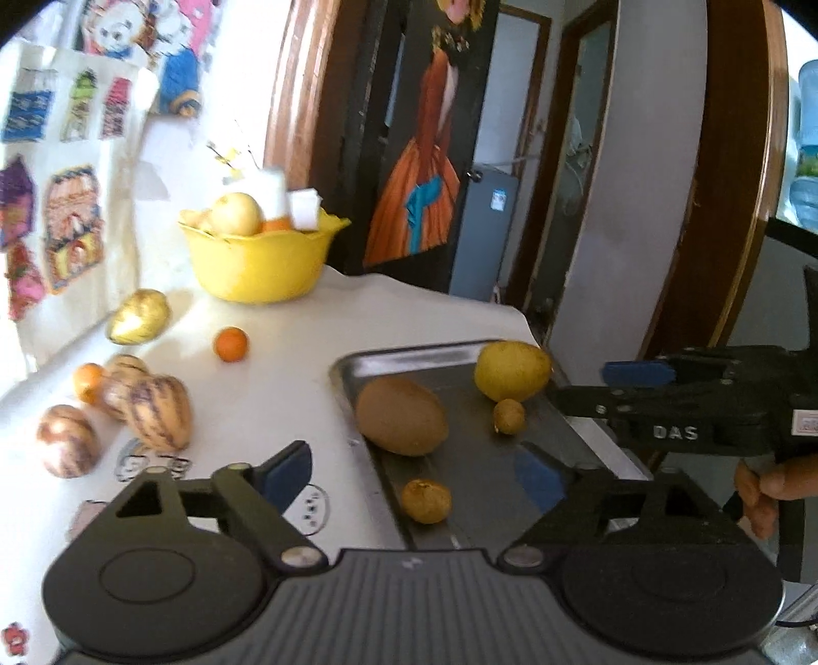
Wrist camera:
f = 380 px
[request] Please check if the small brown fruit located at (426,500)'s width goes beyond 0.6 inches.
[reply] yes
[request] How far does the small brown fruit located at (426,500) lie from the point of view of this shot?
[reply] about 8.1 inches
[request] Who's farther from the camera here, the striped melons located at (161,412) or the small orange located at (231,344)?
[reply] the small orange
[request] Tell me the distance from the camera to the tray located at (353,366).
[reply] about 13.3 inches
